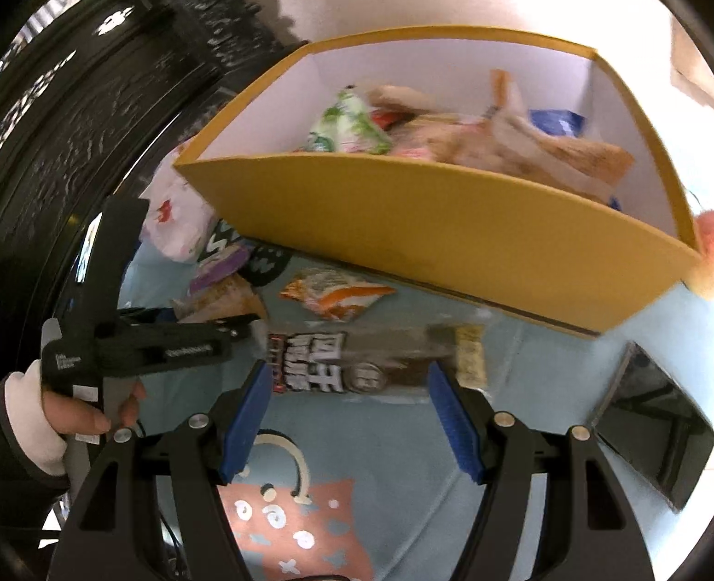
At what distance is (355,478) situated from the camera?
0.525 feet

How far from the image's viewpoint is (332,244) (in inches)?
7.76

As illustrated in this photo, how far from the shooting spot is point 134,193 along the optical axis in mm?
293

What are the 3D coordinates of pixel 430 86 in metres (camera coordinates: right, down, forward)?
(0.082, -0.226, 0.247)

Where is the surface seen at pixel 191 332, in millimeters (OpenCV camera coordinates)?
(-95, 24, 142)

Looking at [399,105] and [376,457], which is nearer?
[376,457]

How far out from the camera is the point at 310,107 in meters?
0.289

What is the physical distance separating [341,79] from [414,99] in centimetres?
11.9

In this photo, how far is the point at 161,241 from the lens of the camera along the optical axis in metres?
0.278

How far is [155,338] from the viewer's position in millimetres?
123

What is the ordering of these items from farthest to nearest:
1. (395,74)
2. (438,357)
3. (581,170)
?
(395,74)
(438,357)
(581,170)

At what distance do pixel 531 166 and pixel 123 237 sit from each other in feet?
0.697

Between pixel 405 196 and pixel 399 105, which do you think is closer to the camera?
pixel 405 196

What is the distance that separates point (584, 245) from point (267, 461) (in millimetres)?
238

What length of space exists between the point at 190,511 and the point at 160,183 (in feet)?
1.141

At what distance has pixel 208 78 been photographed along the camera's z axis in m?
0.330

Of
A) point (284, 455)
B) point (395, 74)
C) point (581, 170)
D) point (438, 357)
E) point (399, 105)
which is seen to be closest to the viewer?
point (581, 170)

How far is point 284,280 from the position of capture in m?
0.246

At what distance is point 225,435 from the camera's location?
68 mm

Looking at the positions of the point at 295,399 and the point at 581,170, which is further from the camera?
the point at 295,399

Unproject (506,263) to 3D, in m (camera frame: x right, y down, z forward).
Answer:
(0.074, -0.013, 0.127)

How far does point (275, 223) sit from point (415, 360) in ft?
0.455

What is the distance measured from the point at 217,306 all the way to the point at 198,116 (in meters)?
0.346
